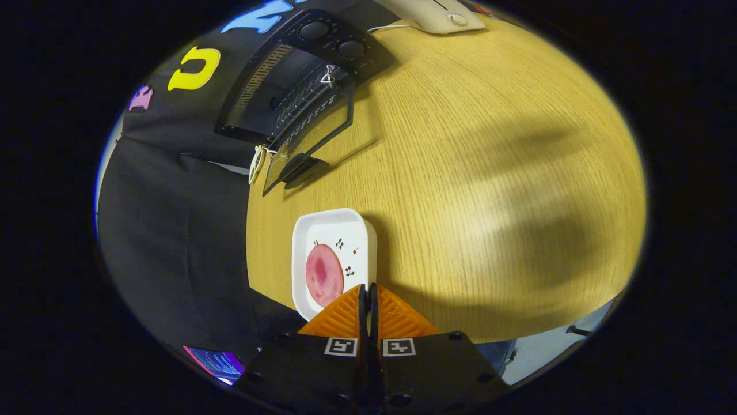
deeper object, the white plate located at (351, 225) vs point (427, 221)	the white plate located at (351, 225)
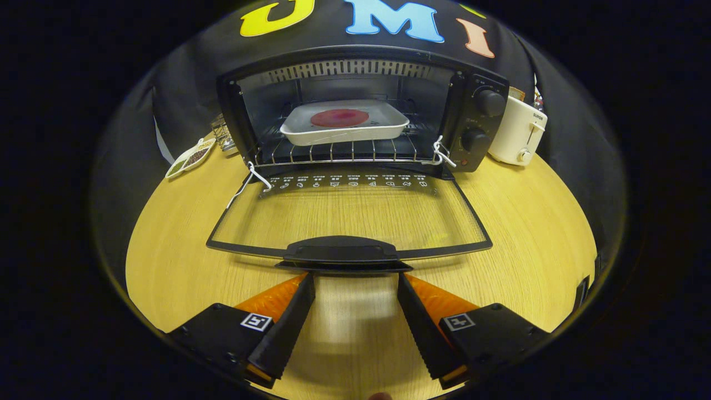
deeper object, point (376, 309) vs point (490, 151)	point (490, 151)
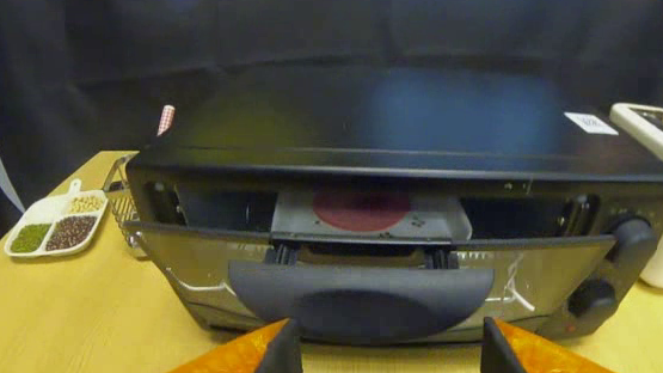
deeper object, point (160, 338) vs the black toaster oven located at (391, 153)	point (160, 338)
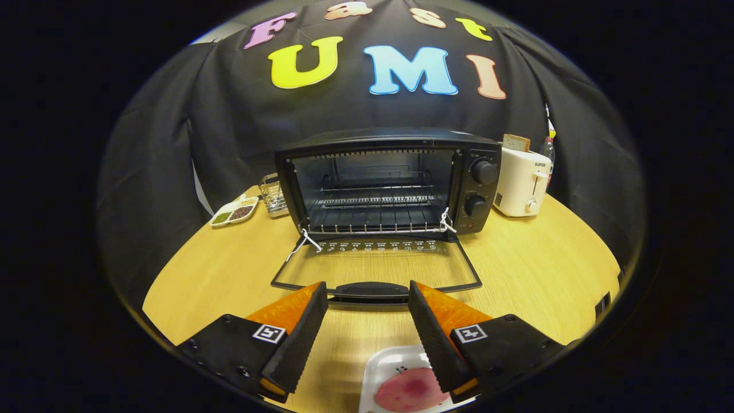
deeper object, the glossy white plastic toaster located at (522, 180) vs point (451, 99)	point (451, 99)
